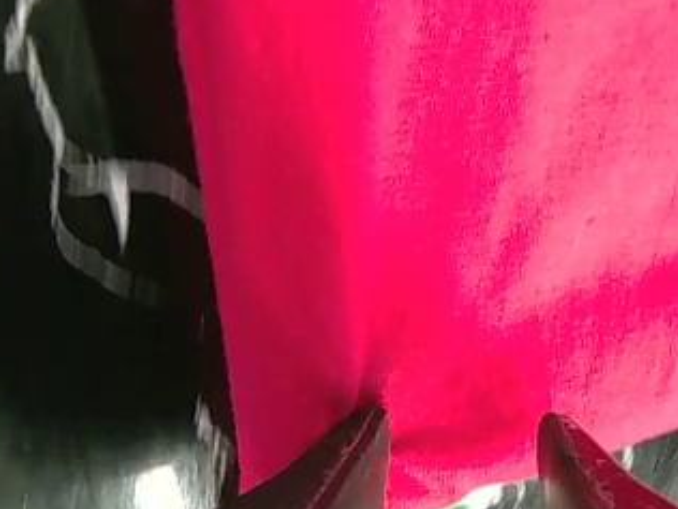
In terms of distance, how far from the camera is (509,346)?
0.15 meters

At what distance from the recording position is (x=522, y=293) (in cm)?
14.4

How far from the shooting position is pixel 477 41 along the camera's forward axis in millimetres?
122

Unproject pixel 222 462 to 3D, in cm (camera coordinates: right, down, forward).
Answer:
(-1.9, 3.5, 14.1)

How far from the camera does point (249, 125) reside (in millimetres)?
109

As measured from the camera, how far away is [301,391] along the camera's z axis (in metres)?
0.13

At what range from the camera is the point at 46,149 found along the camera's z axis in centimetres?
10.7

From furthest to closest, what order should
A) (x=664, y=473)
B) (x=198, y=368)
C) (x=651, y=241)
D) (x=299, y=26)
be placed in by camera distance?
(x=664, y=473) → (x=651, y=241) → (x=198, y=368) → (x=299, y=26)

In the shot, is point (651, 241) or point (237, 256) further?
point (651, 241)

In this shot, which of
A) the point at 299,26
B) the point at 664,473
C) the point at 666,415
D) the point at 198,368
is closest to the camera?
the point at 299,26

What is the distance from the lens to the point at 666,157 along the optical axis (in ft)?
0.49

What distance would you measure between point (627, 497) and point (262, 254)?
57 mm

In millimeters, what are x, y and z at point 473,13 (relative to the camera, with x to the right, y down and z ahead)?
(19, -34, 119)

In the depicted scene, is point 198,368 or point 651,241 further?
point 651,241

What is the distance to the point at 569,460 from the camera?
11.3 centimetres

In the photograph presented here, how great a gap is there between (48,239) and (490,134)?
0.211ft

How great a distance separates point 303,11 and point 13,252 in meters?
0.05

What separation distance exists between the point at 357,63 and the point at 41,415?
65 millimetres

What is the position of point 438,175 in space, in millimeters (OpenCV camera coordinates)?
(15, -12, 127)

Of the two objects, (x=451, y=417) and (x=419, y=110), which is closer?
(x=419, y=110)

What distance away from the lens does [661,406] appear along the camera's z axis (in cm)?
17.4

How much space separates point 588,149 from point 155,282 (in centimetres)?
7.3

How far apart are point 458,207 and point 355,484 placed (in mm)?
45
